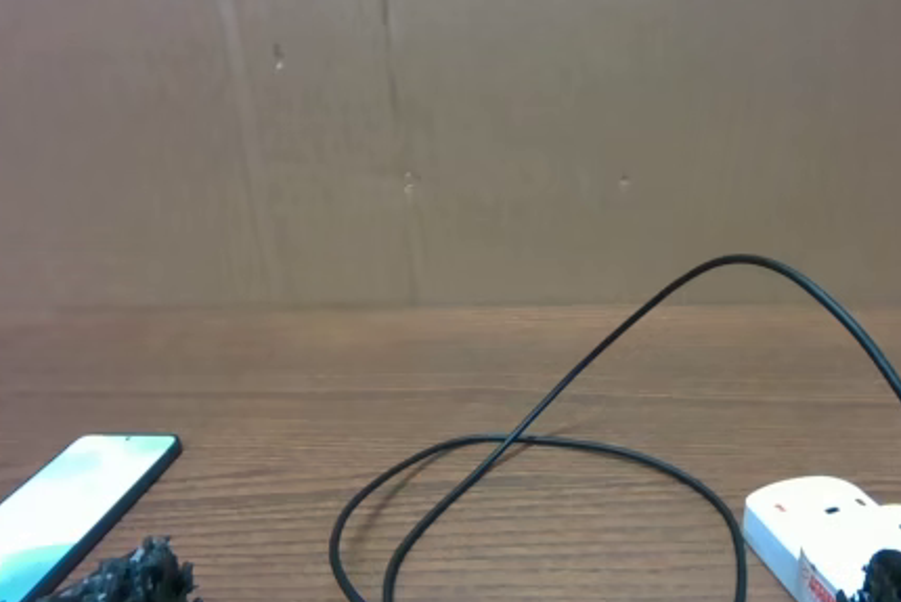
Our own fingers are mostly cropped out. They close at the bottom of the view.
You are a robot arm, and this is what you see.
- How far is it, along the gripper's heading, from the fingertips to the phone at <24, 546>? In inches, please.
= 8.1
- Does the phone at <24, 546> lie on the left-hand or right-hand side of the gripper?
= left
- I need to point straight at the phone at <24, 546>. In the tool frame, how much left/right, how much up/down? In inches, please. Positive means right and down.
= -10.8, 7.2
